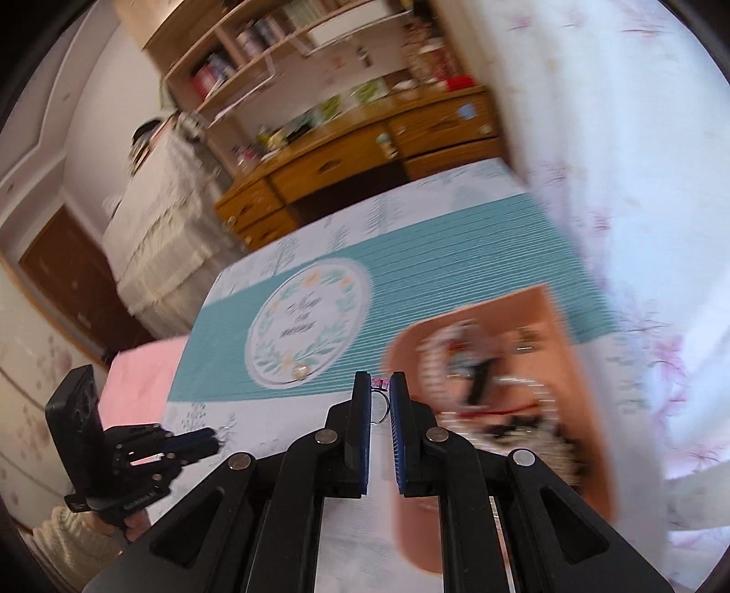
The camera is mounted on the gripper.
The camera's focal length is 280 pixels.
A straight line from point (x=377, y=76) to the pink mat at pixel (x=141, y=370) would be 1732 mm long.
Behind point (x=559, y=270), at a greater camera distance, sits point (x=259, y=390), by 81 mm.
The pink mat at pixel (x=141, y=370) sits 881 mm from the camera.
The camera is separated from point (x=616, y=303) by 295 mm.
The 3D distance between point (x=394, y=192) and point (x=426, y=541) comes to 489 mm.
